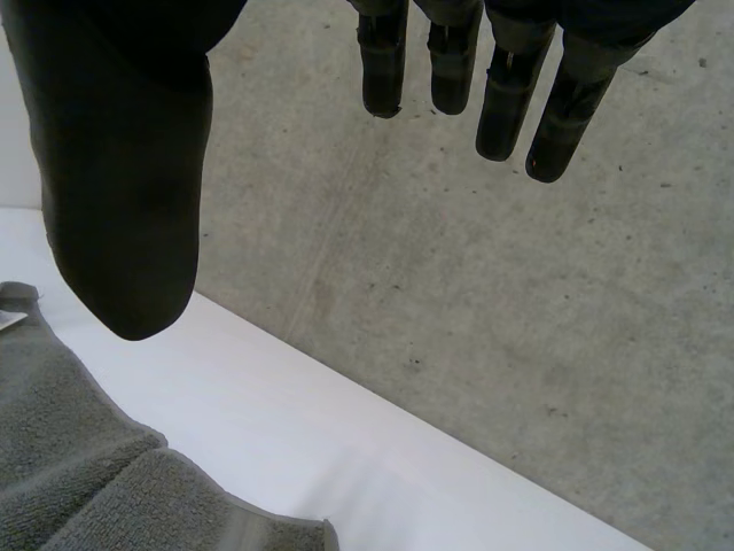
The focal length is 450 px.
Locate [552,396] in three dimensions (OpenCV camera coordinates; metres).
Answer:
(0.269, 0.177, 0.639)

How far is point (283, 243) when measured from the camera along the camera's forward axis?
2.452ft

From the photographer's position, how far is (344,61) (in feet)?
2.27

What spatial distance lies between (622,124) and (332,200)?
1.370ft

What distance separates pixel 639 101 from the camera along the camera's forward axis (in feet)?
1.90

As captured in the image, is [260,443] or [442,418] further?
[442,418]

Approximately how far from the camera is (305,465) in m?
0.48

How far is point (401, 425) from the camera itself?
0.66 meters

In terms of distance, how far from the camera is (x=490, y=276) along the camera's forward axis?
0.65 metres

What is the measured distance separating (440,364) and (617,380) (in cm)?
24.1

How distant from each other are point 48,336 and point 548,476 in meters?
0.68

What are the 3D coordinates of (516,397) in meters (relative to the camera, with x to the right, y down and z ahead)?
(0.223, 0.183, 0.654)

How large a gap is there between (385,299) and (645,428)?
39.8 centimetres

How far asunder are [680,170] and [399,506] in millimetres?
536

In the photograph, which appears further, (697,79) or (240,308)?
(240,308)

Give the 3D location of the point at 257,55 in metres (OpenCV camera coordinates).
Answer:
(-0.172, -0.354, 0.736)

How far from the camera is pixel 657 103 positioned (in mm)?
574

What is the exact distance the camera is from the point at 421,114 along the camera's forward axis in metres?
0.67

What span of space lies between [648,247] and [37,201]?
1.04 meters

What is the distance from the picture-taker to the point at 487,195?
0.65 m

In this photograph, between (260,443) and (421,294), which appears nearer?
(260,443)
